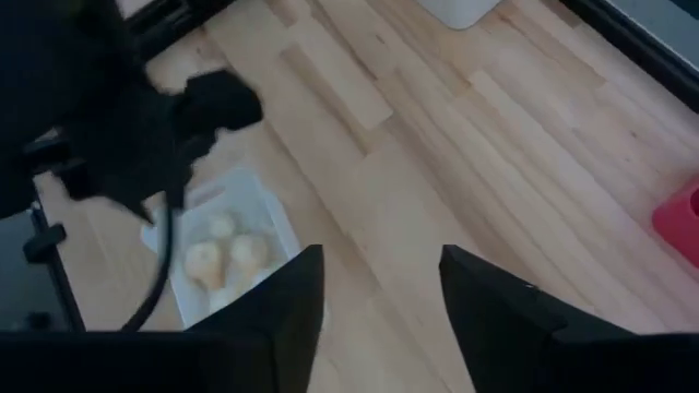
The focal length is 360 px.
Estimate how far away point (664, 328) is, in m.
0.33
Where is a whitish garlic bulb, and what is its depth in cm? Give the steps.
Pixel: (248, 247)
Opposite edges: (230, 254), (268, 254)
Size in the image = 268 − 230 = 38 px
Real size ≈ 4.1 cm
Depth = focal length × real size ÷ size in the image = 360 × 4.1 ÷ 38 = 38.8 cm
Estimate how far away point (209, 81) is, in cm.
26.7
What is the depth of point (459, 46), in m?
0.45
